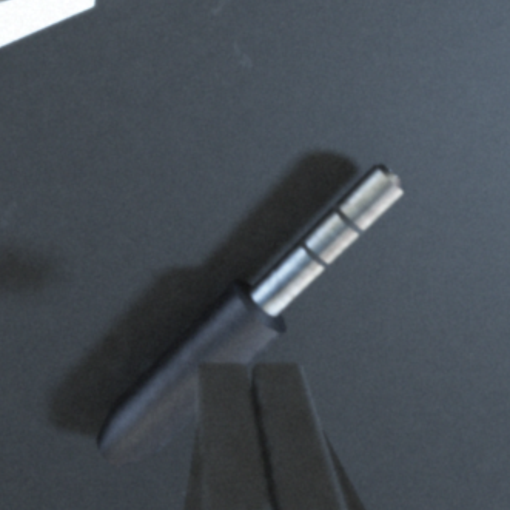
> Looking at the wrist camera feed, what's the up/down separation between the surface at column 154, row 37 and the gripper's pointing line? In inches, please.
up by 1.6 inches
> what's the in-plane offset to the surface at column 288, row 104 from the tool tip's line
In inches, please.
right by 0.3 inches / up by 1.2 inches
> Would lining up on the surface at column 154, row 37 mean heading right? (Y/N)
N
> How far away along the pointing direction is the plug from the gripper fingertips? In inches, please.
0.7 inches
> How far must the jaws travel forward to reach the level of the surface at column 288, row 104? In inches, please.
1.2 inches
